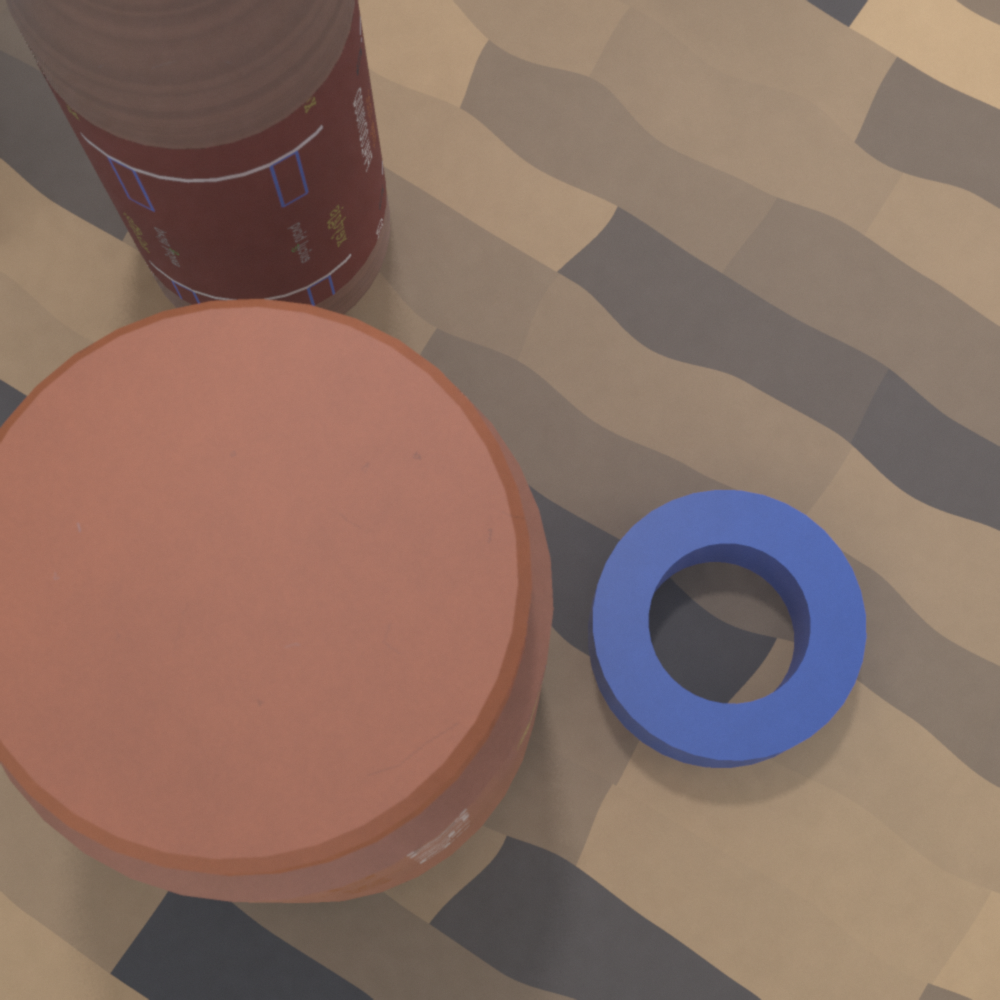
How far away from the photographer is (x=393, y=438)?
243 millimetres

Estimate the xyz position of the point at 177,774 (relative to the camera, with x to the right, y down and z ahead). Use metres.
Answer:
(-0.044, 0.037, 0.232)

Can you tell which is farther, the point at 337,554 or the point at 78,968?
the point at 78,968

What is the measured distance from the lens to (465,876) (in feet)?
1.126

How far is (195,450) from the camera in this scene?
9.56 inches

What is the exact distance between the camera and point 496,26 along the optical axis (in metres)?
0.387

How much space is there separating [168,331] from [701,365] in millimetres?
152

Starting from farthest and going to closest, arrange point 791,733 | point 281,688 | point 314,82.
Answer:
point 791,733 > point 314,82 > point 281,688

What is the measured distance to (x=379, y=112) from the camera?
382 millimetres

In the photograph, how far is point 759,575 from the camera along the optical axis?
357 millimetres

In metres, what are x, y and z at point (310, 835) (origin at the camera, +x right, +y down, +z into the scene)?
(-0.026, 0.045, 0.230)

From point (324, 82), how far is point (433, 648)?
100 mm

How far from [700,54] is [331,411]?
0.180 metres

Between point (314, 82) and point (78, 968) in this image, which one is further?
point (78, 968)

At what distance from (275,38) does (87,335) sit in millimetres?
130

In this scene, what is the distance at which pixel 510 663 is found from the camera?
237 mm

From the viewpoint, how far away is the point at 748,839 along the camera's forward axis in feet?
1.132

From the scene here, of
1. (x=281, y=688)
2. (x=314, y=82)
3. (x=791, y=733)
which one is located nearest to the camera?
(x=281, y=688)

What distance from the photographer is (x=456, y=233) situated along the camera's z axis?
375 millimetres

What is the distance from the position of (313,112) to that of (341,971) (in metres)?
0.168

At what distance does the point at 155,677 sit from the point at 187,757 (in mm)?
12

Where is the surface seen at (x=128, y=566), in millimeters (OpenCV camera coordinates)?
(-52, 9, 239)
